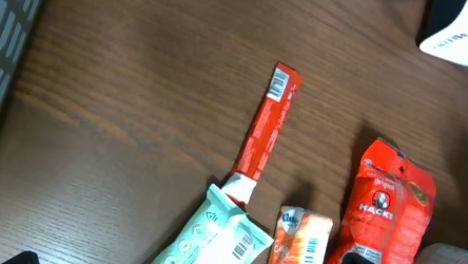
One statement says the package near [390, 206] is right of the image centre; another says it is left. Which should be rejected, the first or the second?
[A] the second
[B] the first
=> A
Pushed sideways the long way to the frame's border, which border does the package hit, right or left?
[A] left
[B] right
=> A
